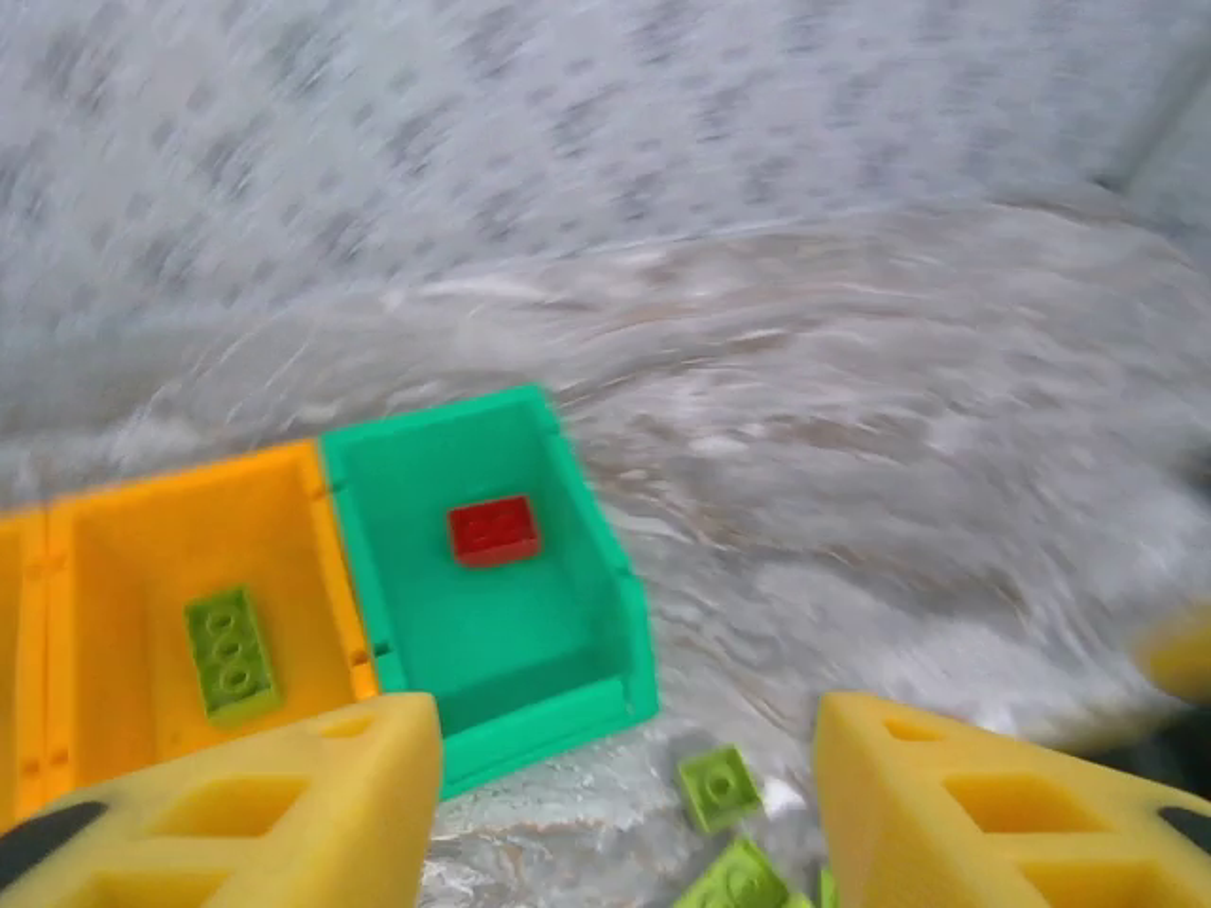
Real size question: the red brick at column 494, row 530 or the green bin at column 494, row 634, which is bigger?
green bin
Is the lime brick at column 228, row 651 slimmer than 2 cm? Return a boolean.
false
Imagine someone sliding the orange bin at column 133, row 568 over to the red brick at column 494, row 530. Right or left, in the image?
right
